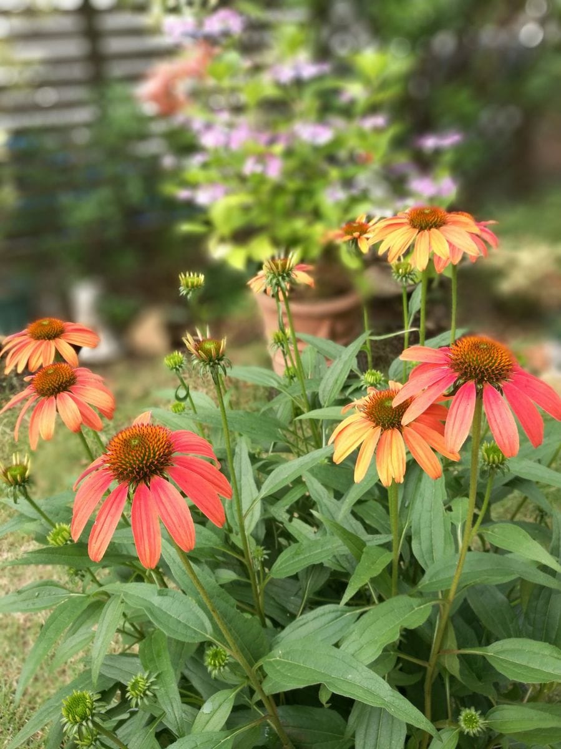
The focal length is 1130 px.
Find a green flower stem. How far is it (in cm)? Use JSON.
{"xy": [458, 566], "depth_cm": 70.4}
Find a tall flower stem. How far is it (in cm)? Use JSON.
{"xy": [239, 500], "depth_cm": 74.7}
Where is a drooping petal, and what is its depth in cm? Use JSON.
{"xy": [146, 527], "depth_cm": 64.3}
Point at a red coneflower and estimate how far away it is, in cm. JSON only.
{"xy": [149, 489], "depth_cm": 66.3}
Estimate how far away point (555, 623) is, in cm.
80.2
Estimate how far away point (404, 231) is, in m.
0.781
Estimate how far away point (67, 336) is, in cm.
81.6
